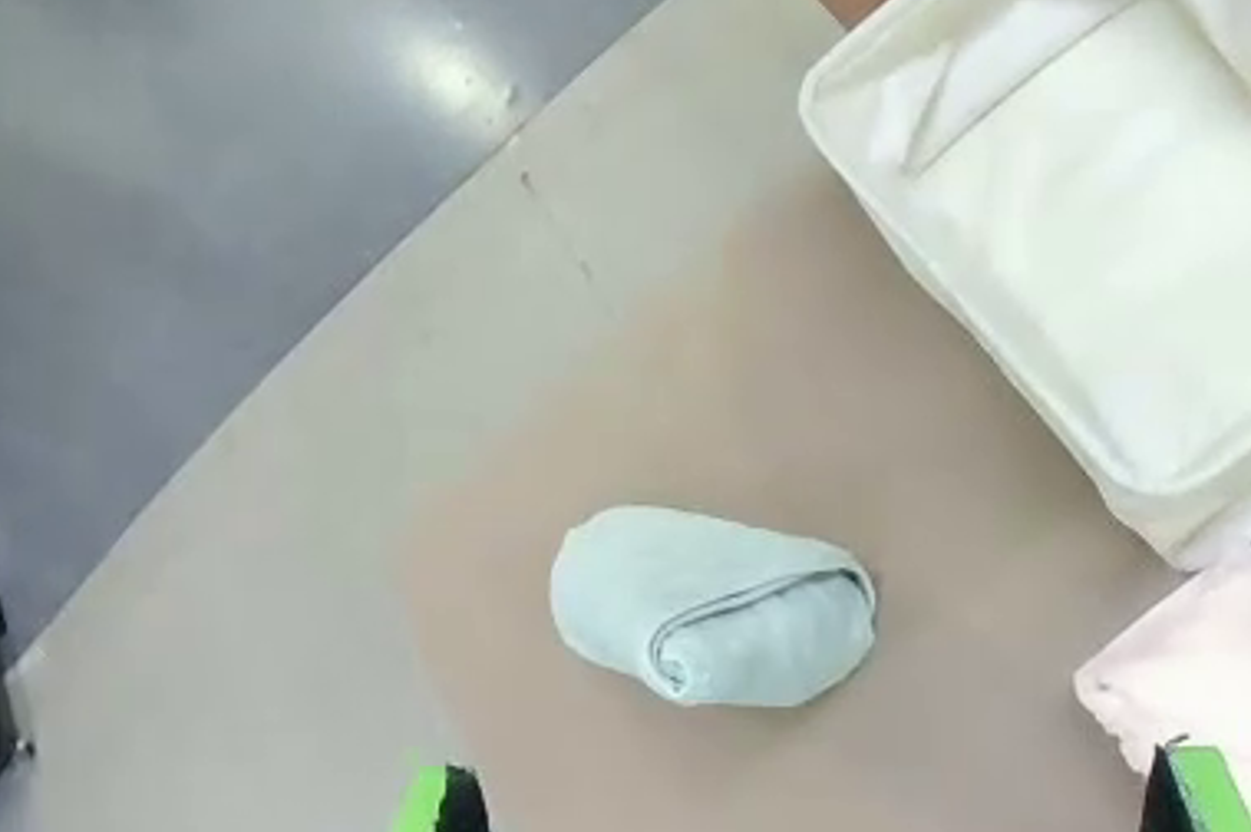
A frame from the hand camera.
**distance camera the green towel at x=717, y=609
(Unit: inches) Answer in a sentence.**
The camera is separated from the green towel at x=717, y=609 by 20.8 inches.

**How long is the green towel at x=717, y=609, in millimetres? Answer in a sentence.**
A ruler laid along the green towel at x=717, y=609 would read about 180 millimetres.

